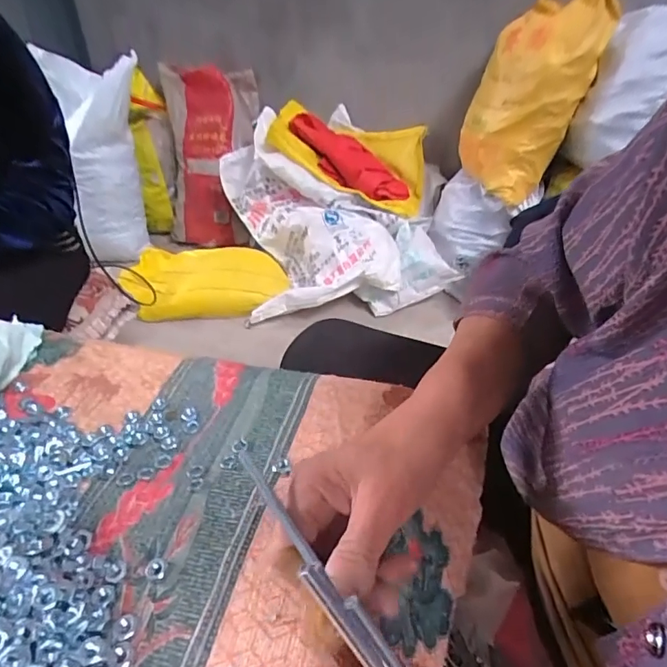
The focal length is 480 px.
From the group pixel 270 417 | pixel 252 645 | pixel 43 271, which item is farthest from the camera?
pixel 43 271

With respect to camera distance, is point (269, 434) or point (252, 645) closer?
point (252, 645)

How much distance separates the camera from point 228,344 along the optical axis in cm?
148.8

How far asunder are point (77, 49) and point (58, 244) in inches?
41.94

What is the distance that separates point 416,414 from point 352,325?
29.0cm

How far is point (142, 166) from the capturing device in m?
1.872

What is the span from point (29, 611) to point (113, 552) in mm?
55

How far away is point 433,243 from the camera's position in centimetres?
166.2

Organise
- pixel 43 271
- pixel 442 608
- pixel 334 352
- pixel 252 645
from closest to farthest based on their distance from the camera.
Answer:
pixel 252 645
pixel 442 608
pixel 334 352
pixel 43 271

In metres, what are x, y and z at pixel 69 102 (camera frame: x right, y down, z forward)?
(-0.899, -0.788, 1.658)

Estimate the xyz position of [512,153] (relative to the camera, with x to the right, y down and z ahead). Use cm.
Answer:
(56.3, -56.4, 153.1)

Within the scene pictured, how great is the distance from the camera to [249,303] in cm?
153.0

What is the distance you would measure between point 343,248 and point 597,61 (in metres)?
0.960

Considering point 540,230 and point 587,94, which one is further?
point 587,94

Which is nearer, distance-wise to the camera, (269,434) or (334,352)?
(269,434)

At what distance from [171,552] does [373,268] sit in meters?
1.257

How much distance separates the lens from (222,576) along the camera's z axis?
295mm

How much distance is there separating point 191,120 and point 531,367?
174.2cm

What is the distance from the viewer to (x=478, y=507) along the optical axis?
37.1 cm

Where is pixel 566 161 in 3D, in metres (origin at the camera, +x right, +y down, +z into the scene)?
(0.764, -0.562, 1.594)

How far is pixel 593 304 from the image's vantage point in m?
0.311

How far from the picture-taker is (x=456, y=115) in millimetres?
2490

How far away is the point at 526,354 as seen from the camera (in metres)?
0.360
